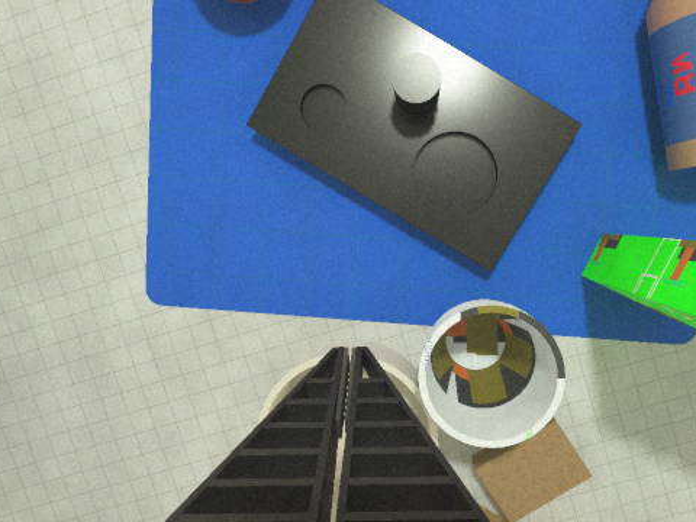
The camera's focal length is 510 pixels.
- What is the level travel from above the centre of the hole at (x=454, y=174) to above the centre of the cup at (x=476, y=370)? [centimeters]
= 11.1
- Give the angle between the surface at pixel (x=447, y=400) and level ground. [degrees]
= 83
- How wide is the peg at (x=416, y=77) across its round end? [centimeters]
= 2.7
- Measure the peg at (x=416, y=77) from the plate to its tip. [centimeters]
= 3.7
